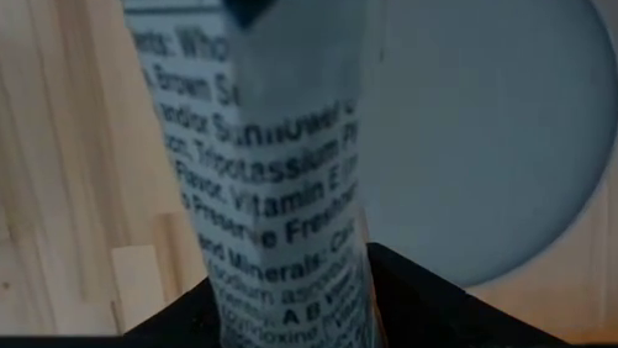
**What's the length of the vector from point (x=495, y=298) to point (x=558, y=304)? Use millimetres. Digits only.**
51

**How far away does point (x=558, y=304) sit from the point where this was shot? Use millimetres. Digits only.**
335

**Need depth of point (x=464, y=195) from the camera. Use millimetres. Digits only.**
311

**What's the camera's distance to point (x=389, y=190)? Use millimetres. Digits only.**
315

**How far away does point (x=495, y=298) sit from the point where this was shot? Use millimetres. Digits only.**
335

